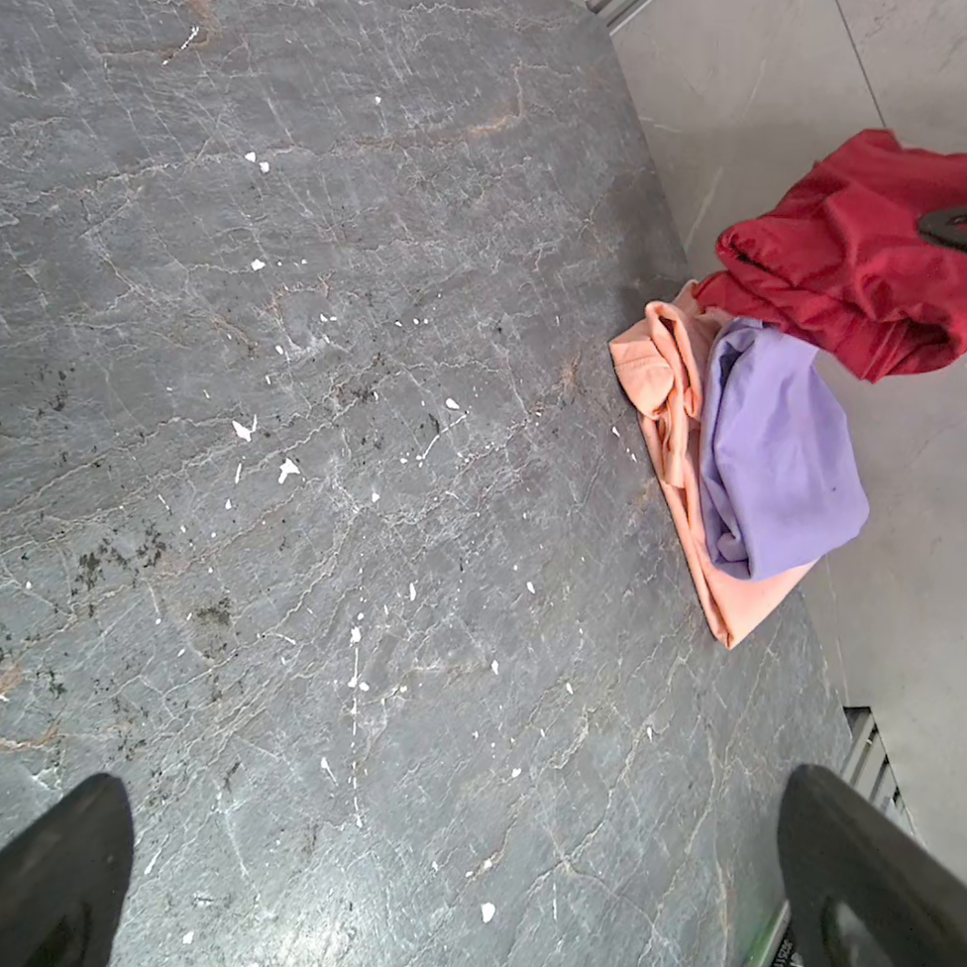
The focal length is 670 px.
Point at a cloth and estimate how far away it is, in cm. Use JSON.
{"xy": [832, 267], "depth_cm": 45.2}
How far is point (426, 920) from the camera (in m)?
0.273
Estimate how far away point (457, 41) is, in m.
0.471
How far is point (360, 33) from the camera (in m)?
0.399
